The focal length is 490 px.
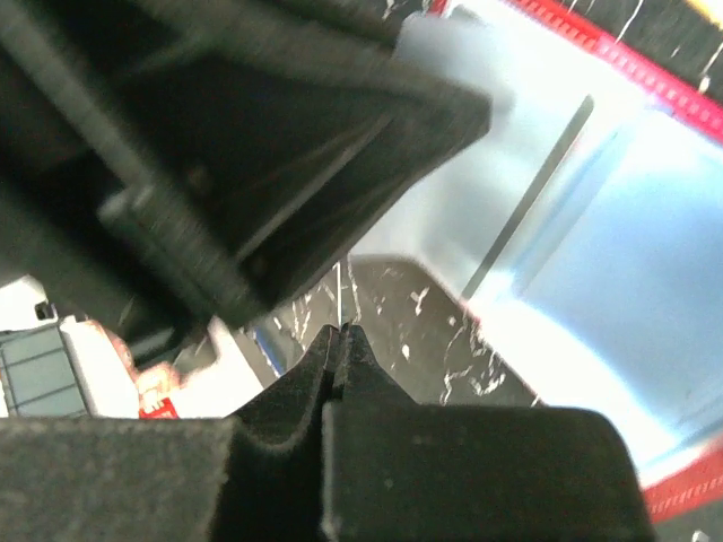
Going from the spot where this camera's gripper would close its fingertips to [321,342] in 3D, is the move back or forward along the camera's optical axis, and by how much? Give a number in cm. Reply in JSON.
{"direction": "back", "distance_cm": 2.7}

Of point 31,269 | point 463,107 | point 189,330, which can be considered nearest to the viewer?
point 31,269

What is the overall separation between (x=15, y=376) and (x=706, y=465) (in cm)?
286.2

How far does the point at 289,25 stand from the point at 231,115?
2.0 cm

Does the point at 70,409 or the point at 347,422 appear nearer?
the point at 347,422

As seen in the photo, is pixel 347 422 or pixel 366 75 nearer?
pixel 347 422

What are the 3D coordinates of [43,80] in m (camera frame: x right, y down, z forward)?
(-0.041, -0.024, 0.063)

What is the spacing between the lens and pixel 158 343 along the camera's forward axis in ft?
0.314

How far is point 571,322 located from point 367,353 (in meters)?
0.069

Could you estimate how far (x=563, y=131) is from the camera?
13.3cm

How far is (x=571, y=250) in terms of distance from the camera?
0.140 m

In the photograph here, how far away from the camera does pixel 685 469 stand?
0.132m

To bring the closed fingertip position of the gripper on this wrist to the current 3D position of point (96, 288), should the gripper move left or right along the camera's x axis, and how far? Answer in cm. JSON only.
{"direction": "left", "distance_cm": 3.8}

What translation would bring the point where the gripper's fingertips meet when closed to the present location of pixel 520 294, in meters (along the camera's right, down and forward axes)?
(0.059, -0.012, 0.011)

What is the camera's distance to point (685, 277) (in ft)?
0.383

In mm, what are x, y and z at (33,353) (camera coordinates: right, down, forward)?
(-1635, 414, 2428)

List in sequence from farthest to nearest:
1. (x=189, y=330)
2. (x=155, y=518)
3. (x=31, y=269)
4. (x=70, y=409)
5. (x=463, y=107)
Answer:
(x=70, y=409) → (x=463, y=107) → (x=189, y=330) → (x=31, y=269) → (x=155, y=518)

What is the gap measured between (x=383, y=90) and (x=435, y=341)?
141 millimetres

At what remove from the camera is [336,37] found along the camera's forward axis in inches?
3.46

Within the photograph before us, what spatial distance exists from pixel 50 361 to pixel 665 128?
2.847 meters

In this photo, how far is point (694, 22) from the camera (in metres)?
0.109

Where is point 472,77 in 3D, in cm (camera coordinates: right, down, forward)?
(3.2, -5.6, 14.1)

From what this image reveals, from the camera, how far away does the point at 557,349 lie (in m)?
0.153

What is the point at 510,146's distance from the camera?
5.76 inches

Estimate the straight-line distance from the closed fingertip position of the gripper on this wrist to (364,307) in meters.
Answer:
0.115

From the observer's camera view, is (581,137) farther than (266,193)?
Yes

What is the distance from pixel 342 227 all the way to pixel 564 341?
0.260ft
